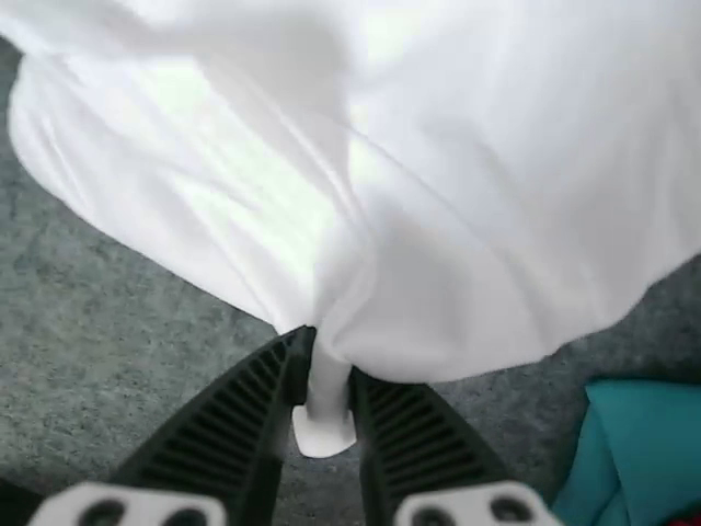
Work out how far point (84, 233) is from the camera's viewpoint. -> About 15.4 cm
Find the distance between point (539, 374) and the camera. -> About 17.4 cm
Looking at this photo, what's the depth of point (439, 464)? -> About 8.6 cm
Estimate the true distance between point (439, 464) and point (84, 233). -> About 12.8 cm
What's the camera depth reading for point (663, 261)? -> About 14.2 cm
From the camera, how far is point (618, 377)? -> About 17.3 cm
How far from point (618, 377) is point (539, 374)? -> About 2.7 cm
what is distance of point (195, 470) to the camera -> About 8.2 cm
